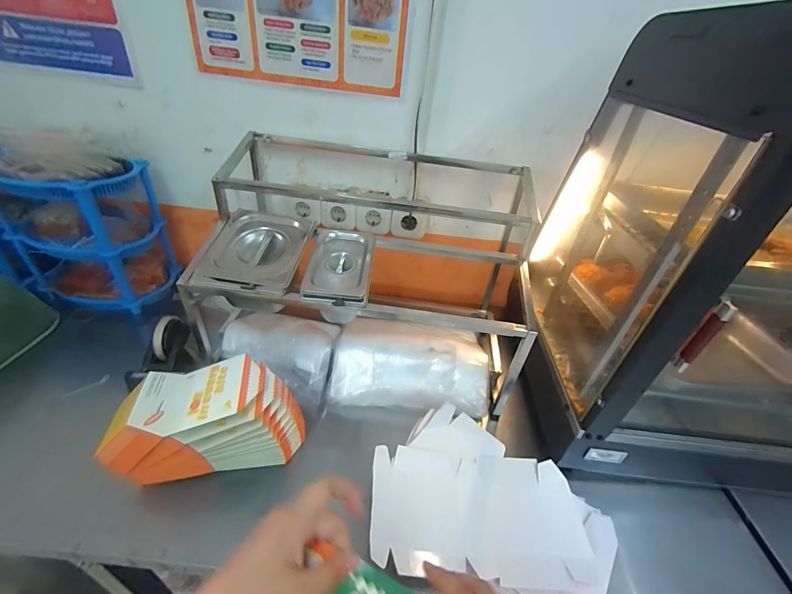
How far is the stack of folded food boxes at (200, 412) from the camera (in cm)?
55.3
